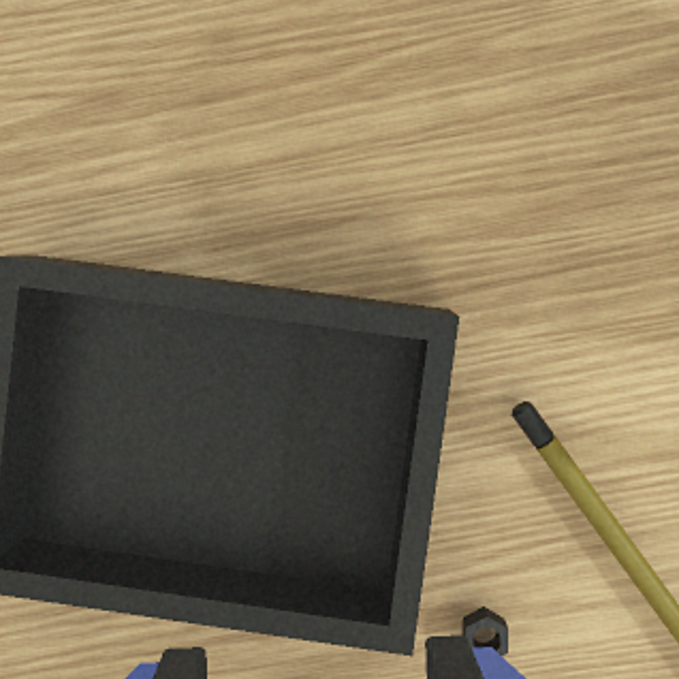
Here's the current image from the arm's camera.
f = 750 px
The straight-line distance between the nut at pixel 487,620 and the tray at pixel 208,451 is 0.099 m.
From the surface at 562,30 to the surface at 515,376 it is 0.104 m.
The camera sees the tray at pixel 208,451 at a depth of 0.234 m.
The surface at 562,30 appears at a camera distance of 0.219 m.
